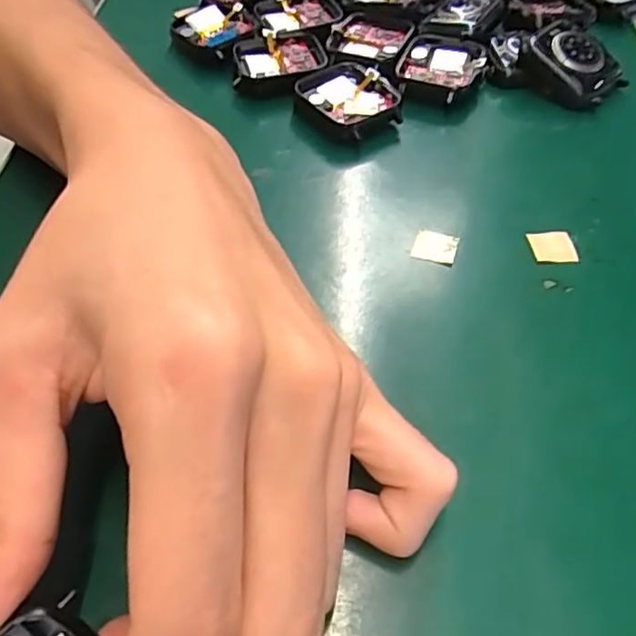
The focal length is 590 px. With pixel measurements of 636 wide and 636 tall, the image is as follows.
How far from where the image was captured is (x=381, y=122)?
0.26 meters

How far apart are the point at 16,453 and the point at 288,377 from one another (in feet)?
0.20

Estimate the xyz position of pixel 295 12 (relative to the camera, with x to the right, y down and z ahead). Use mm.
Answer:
(-13, -162, 324)

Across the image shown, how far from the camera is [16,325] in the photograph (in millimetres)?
126

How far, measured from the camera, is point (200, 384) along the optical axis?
9.9cm

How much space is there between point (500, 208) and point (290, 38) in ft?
0.48

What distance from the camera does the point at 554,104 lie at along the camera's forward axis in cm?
28.5

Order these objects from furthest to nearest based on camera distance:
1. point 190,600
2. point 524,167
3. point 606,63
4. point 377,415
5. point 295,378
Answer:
point 606,63, point 524,167, point 377,415, point 295,378, point 190,600

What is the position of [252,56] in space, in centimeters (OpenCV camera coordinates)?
(-3.3, -12.8, 29.8)

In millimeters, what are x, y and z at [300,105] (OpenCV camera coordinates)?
(-9, -95, 273)

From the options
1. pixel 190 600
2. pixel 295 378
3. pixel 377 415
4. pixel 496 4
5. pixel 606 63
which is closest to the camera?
pixel 190 600

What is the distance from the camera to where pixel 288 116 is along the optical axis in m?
0.28

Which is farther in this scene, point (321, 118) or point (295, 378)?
point (321, 118)

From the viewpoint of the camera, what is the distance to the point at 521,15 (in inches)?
12.25

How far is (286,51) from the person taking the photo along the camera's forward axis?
30.2 cm

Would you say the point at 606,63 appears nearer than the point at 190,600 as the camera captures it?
No

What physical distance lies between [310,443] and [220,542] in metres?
0.03

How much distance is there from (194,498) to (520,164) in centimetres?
21.4

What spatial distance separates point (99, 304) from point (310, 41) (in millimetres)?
230

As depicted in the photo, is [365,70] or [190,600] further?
[365,70]

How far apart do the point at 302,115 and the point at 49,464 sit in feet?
0.66

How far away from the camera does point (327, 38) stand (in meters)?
0.30

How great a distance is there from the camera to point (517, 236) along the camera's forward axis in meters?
0.23
